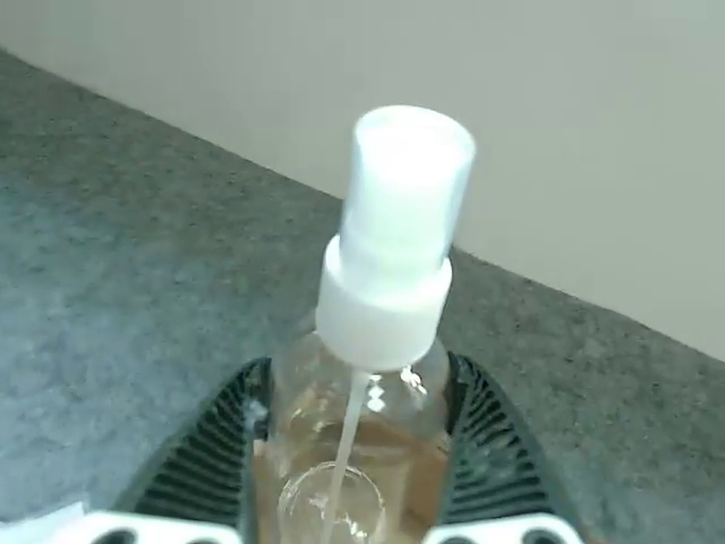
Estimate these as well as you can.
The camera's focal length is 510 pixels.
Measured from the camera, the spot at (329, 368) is 10.0 centimetres away.
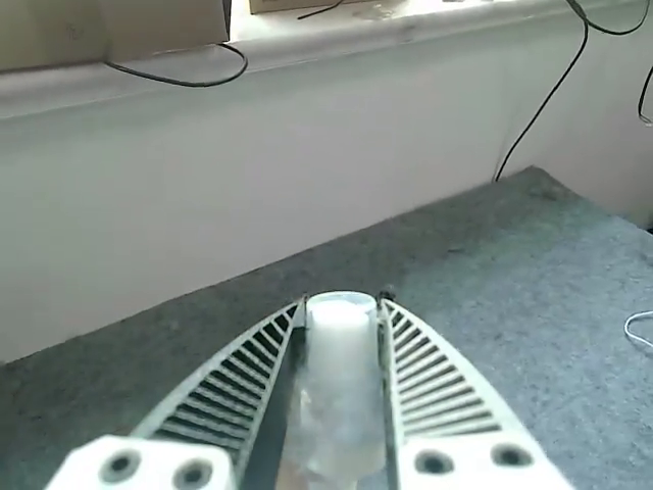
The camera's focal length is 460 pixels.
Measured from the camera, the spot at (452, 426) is 8.4 centimetres away.
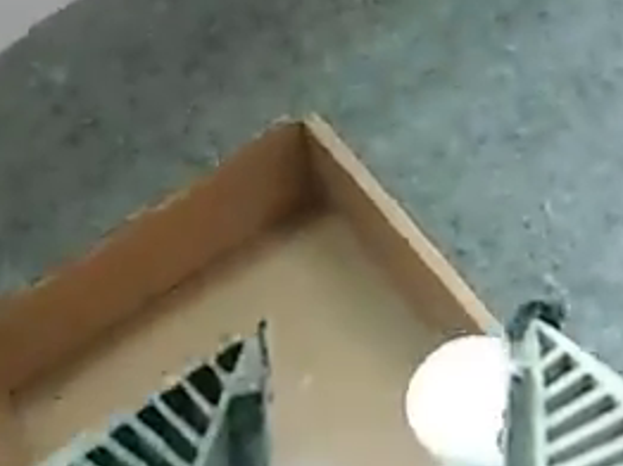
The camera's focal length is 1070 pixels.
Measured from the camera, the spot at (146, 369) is 38.1 centimetres away.
